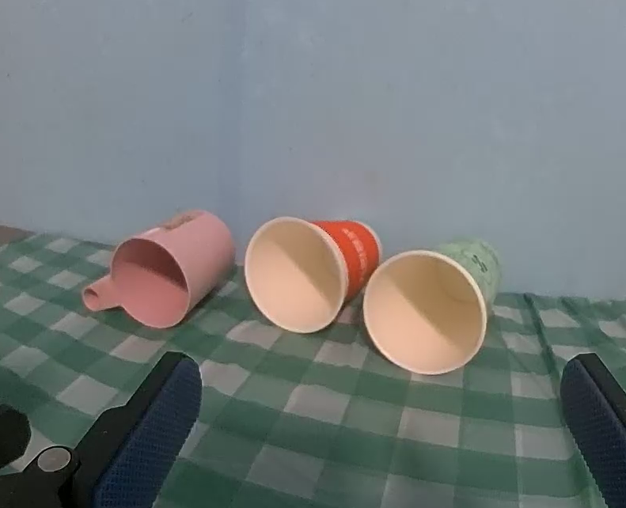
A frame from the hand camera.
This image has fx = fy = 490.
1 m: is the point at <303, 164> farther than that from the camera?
no
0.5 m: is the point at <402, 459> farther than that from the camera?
no
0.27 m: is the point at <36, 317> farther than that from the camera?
yes
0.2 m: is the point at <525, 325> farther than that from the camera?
yes
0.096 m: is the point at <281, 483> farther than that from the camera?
yes
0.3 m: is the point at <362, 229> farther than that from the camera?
yes
